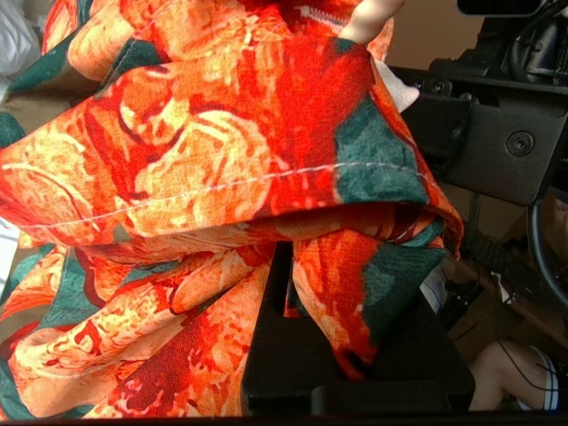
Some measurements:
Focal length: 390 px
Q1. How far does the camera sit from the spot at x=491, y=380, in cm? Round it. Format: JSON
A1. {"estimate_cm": 111}

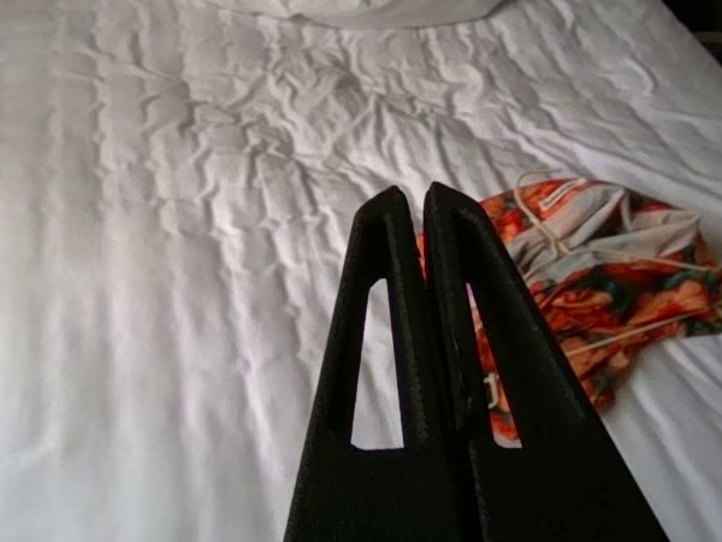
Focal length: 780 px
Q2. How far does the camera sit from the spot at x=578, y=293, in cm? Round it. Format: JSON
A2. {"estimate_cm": 80}

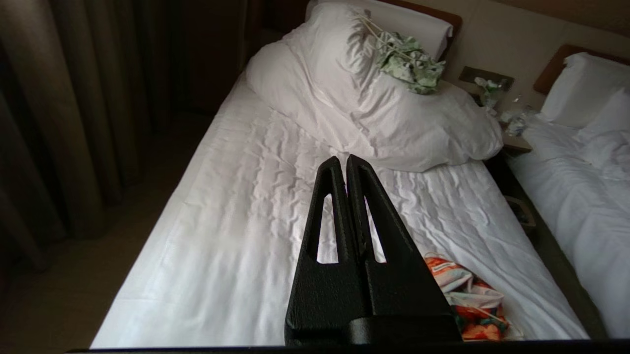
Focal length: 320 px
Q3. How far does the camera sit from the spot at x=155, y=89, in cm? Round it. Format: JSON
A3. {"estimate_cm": 176}

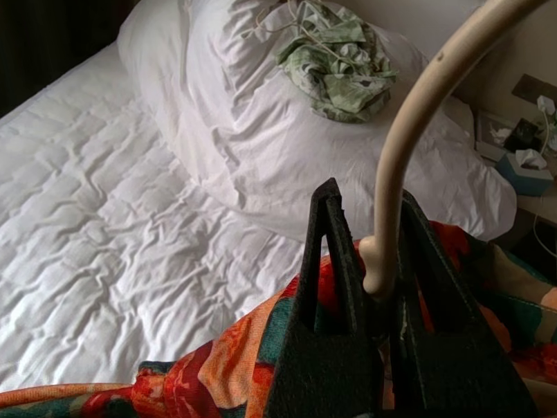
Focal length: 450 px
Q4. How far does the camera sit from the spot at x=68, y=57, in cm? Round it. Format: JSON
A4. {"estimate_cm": 203}

